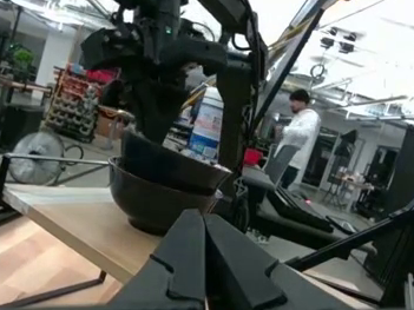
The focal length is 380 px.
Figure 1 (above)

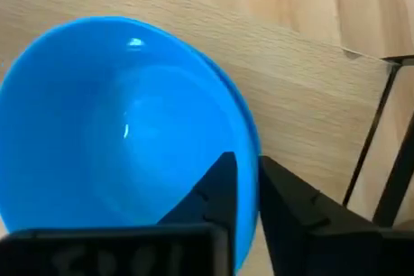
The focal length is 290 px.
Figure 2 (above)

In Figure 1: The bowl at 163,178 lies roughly 23.3 cm from the fingertips.
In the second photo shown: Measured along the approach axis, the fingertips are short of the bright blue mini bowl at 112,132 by 5.5 cm.
